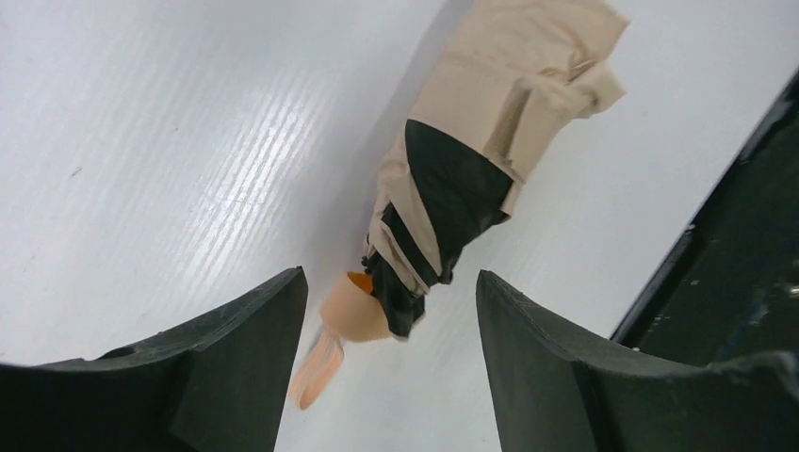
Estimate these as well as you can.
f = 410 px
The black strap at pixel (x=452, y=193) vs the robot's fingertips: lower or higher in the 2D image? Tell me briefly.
The black strap at pixel (x=452, y=193) is higher in the 2D image.
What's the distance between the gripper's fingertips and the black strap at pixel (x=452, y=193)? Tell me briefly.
approx 4.2 cm
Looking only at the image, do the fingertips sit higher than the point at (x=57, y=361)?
yes
